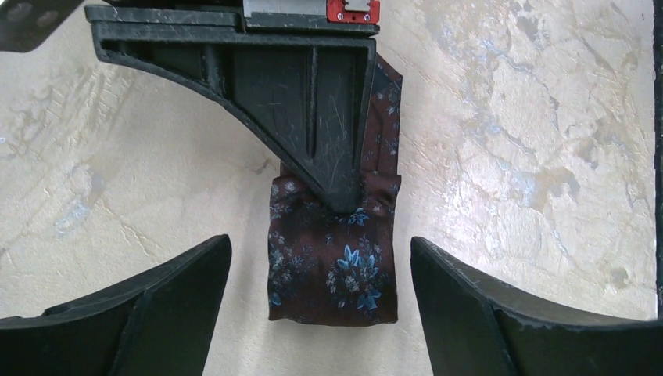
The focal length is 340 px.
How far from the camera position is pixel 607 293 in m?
0.204

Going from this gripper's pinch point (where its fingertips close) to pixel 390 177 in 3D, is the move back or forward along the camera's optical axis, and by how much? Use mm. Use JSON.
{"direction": "forward", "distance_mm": 33}

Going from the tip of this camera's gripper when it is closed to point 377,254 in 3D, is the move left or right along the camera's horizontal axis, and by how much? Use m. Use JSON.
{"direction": "right", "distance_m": 0.027}

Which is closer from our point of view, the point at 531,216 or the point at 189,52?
the point at 189,52

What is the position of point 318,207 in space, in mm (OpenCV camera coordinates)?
(-9, 9, 172)

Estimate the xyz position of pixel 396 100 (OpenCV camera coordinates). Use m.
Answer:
(0.037, -0.055, 0.209)

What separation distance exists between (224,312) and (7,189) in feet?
0.505

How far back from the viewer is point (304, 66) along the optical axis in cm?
13.7

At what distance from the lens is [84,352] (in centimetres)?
6.2

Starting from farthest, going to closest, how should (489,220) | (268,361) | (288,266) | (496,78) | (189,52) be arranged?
(496,78) > (489,220) > (268,361) > (288,266) > (189,52)

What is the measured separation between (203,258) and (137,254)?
0.107 metres

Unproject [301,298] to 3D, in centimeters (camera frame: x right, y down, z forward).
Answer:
(-1.7, 5.2, 16.2)

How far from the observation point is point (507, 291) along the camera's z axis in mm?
88

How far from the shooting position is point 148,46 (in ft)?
0.405

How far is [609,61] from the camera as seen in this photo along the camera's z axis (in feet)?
0.811

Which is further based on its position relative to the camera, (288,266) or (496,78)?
(496,78)

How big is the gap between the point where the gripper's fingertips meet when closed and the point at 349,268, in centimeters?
2.3

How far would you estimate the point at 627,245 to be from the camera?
0.698 ft

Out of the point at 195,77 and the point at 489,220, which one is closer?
the point at 195,77

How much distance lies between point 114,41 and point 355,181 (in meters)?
0.106

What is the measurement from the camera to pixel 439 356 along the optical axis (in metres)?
0.110

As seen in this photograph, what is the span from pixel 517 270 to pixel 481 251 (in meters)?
0.025

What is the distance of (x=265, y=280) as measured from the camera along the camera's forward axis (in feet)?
0.646

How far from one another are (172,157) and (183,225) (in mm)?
44

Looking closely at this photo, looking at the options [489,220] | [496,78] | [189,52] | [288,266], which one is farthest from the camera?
[496,78]

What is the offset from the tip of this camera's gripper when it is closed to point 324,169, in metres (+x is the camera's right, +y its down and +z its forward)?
(0.002, -0.033, 0.003)

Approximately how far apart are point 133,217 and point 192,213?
35 millimetres
